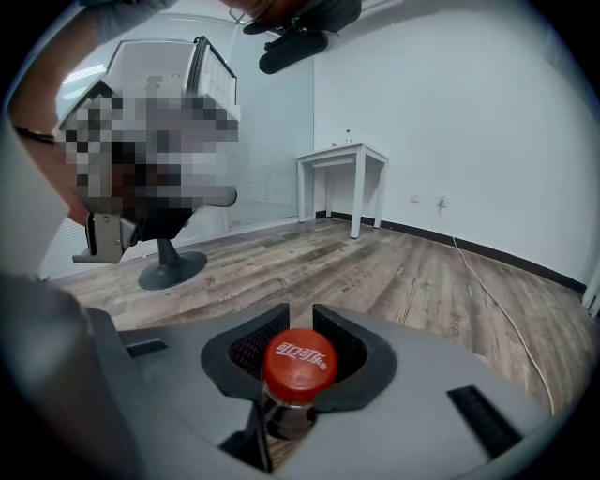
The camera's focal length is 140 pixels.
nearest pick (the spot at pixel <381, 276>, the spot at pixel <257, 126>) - The spot at pixel <381, 276>.
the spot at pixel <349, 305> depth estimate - 46 cm.
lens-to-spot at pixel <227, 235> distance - 120 cm.
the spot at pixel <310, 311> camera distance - 44 cm.
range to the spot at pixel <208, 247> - 95 cm.
